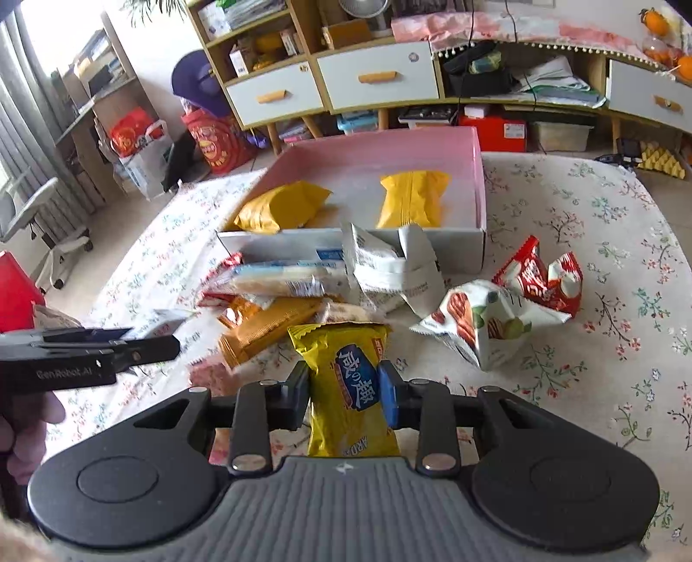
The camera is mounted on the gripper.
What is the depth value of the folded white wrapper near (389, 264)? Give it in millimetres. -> 205 mm
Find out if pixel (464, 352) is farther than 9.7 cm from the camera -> yes
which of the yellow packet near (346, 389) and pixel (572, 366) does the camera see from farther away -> pixel (572, 366)
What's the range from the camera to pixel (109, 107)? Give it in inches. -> 47.5 in
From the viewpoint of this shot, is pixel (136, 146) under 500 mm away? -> no
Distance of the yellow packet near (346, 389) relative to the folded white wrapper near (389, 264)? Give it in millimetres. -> 105 mm
